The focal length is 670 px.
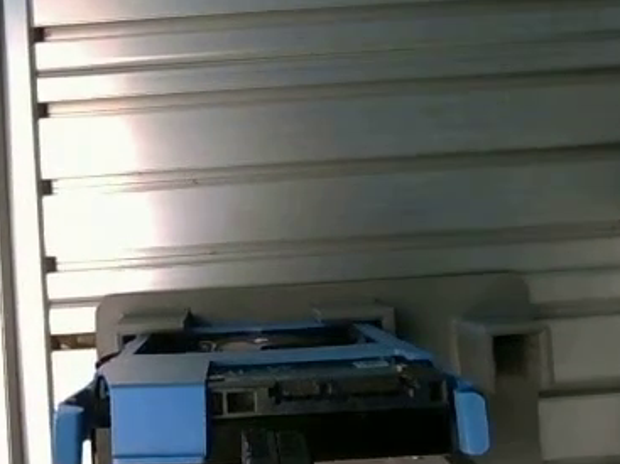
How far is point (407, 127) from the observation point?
351 millimetres

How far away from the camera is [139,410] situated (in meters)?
0.179

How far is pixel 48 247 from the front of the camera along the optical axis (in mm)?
330

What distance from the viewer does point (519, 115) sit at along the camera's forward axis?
0.358m

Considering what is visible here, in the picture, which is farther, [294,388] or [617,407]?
[617,407]

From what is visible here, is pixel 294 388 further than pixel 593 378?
No

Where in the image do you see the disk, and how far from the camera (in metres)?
(269,387), 0.188 metres

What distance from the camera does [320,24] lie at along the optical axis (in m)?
0.347

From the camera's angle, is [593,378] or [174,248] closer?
[174,248]

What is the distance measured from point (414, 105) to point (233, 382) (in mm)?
209

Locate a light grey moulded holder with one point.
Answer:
[495, 351]

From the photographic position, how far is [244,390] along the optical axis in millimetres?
187

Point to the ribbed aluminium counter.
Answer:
[362, 46]

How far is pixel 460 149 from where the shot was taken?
35.4 centimetres

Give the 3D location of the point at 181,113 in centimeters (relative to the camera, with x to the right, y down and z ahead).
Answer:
(-6.6, -6.1, 33.8)

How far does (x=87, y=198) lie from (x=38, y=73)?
71 mm

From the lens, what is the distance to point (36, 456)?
12.98 inches

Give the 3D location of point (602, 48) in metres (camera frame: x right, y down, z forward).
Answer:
(0.151, -0.096, 0.363)

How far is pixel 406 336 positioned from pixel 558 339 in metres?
0.080

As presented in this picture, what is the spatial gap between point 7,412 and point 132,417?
0.186 meters
